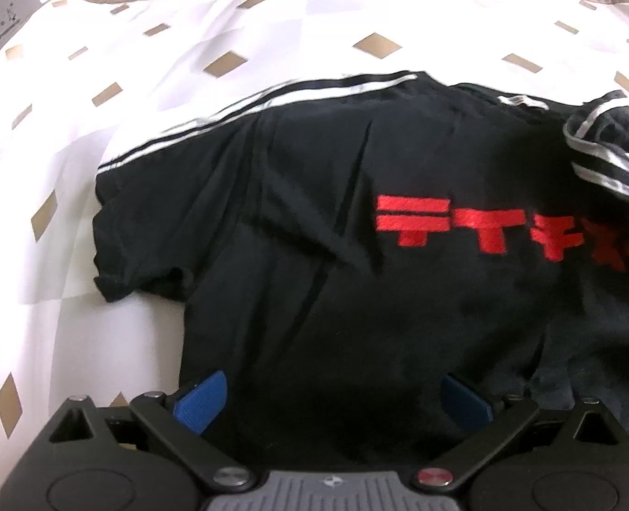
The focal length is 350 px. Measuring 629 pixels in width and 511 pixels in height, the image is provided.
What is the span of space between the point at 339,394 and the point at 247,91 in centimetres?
26.4

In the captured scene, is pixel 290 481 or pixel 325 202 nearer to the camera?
pixel 290 481

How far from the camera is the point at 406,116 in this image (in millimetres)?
205

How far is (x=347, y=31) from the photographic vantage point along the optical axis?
0.316 m

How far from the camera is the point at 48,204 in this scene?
246mm

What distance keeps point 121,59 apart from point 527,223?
1.696ft

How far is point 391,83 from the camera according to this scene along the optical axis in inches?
8.77

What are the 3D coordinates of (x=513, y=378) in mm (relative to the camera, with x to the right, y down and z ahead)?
(93, 56, 136)

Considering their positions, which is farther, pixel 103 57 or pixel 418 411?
pixel 103 57

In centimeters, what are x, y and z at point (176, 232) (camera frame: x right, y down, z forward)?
(-8.0, -1.5, 19.0)

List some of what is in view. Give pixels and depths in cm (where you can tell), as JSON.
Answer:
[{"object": "tabletop", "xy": [51, 110]}, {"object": "striped shoulders", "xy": [260, 96]}, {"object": "black T-shirt", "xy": [330, 231], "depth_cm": 17.5}]

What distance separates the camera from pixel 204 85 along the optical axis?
12.07 inches

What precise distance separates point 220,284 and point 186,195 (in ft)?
0.209

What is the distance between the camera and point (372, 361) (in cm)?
14.8

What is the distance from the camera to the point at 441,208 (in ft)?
0.570

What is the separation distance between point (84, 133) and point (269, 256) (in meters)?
0.295

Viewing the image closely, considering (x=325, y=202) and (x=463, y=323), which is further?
(x=325, y=202)

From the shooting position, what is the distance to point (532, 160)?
0.607ft
